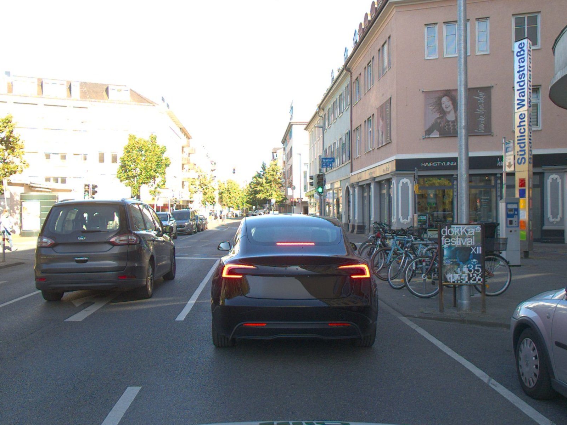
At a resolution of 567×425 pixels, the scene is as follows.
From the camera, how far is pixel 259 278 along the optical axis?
226 inches

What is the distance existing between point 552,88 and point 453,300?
177 inches

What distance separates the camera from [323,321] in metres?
5.67

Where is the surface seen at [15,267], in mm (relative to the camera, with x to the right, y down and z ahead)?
(-8157, 1611, 17303)

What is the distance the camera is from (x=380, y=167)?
100 feet

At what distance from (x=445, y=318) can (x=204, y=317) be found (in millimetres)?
3456

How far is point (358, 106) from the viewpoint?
1465 inches

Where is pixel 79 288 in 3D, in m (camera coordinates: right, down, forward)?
(-3.17, 1.12, 8.86)

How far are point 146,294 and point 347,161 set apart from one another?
33162 millimetres

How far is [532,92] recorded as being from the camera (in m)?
17.2

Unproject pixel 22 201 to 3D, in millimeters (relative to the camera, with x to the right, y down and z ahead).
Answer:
(-16583, -652, 36090)

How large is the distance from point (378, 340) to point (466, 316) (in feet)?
7.66

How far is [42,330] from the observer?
744 centimetres

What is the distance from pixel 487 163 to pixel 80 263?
70.3ft

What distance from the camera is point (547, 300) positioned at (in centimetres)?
476

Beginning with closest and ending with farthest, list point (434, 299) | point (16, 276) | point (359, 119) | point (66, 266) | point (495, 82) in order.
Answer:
point (66, 266), point (434, 299), point (16, 276), point (495, 82), point (359, 119)

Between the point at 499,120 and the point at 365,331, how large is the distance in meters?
22.7

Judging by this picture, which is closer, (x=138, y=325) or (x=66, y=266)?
(x=138, y=325)

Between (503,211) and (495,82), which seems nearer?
(503,211)

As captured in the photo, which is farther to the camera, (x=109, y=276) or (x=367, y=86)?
(x=367, y=86)

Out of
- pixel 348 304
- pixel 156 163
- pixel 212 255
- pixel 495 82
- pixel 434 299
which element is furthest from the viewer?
pixel 156 163

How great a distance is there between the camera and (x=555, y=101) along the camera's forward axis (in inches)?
484

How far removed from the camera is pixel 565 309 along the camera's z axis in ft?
14.5
